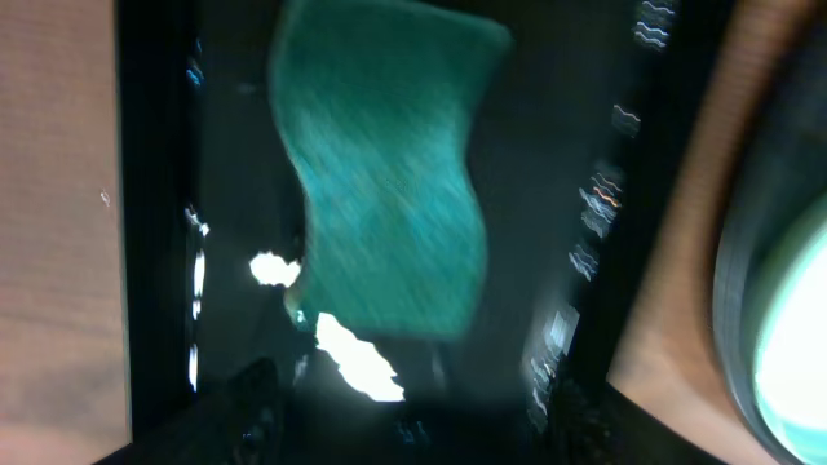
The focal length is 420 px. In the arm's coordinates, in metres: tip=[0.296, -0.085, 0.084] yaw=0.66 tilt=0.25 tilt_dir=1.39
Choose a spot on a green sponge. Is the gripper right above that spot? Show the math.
Green sponge: at (383, 63)
Going straight down, the gripper lands at: (381, 273)
Error right in the picture ≈ 0.001 m
Error up in the picture ≈ 0.073 m
Picture right, in the arm's axes = (cos(yaw), sin(yaw)) = (cos(0.66), sin(0.66)) = (0.790, 0.613)
Picture up, in the arm's axes = (-sin(yaw), cos(yaw)) = (-0.613, 0.790)
Move = error right × picture right + error up × picture up = 0.001 × (0.790, 0.613) + 0.073 × (-0.613, 0.790) = (-0.044, 0.058) m
New position = tip + move = (0.296, -0.085) + (-0.044, 0.058) = (0.252, -0.027) m
Length of the move = √((-0.044)² + 0.058²) = 0.073 m
Lined up (within 0.02 m)? 0.073 ≥ 0.02, so no
